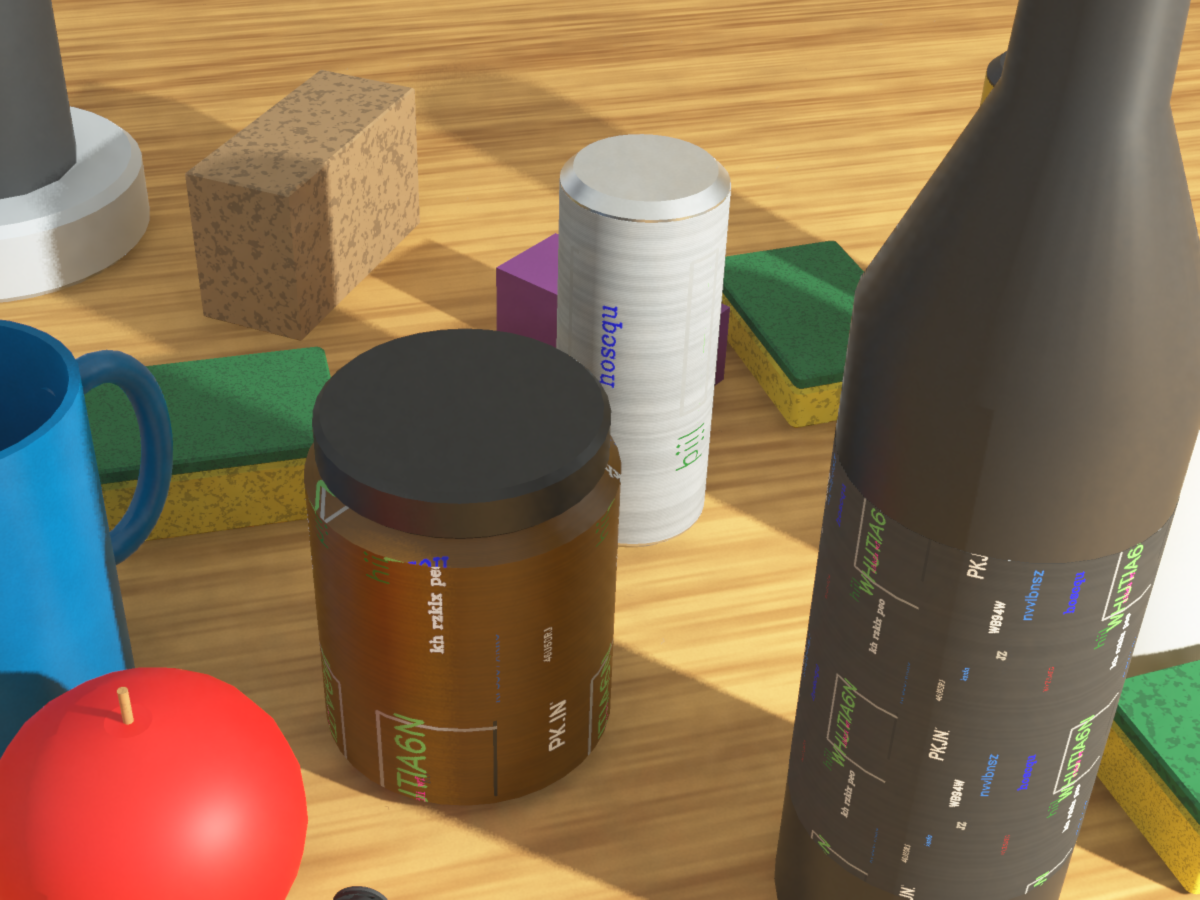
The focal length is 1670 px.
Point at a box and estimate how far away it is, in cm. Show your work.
Pixel: (304, 203)
Edges: (201, 299), (411, 88)
Size in the image = sqrt((411 - 201)^2 + (299 - 88)^2) = 298 px
Actual size: about 12.7 cm
Distance from the camera = focal length * actual size / size in the image = 1670 * 12.7 / 298 = 71.2 cm
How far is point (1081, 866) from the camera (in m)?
0.47
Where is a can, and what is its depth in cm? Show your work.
Pixel: (647, 313)
Edges: (638, 546), (645, 134)
Size in the image = sqrt((645 - 638)^2 + (546 - 134)^2) = 412 px
Actual size: about 13.9 cm
Distance from the camera = focal length * actual size / size in the image = 1670 * 13.9 / 412 = 56.3 cm
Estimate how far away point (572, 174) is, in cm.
51.2
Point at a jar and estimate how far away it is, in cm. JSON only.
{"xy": [464, 562], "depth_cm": 42.2}
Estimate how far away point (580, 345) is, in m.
0.53
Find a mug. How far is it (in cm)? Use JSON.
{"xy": [65, 519], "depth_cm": 45.3}
